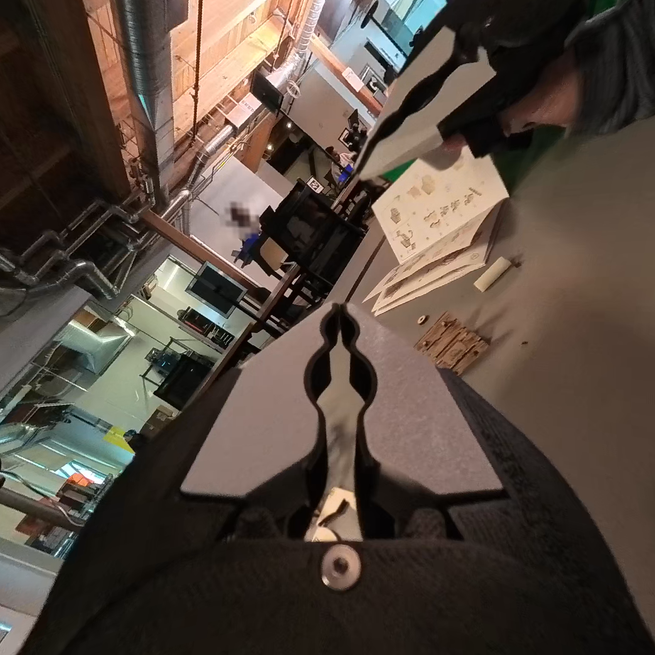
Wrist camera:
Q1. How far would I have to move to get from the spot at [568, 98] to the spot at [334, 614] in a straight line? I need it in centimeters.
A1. It's about 30.7cm.

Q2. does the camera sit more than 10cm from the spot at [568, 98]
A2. yes

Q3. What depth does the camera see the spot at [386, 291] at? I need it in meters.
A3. Its depth is about 0.413m.

